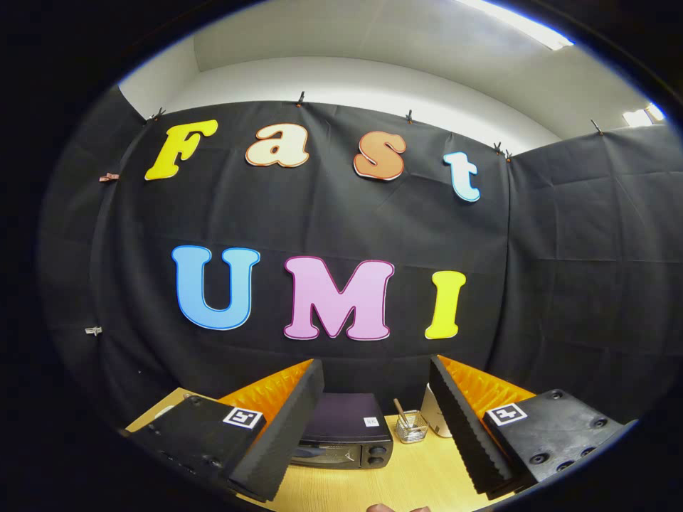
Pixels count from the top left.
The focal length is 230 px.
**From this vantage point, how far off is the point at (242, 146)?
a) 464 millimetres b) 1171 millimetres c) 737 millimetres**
c)

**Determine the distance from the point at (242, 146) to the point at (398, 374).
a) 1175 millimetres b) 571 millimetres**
a)

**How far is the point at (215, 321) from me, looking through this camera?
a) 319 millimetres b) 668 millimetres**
b)

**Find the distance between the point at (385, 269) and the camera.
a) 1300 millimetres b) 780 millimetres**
b)

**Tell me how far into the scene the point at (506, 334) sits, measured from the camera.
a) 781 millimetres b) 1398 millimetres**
a)

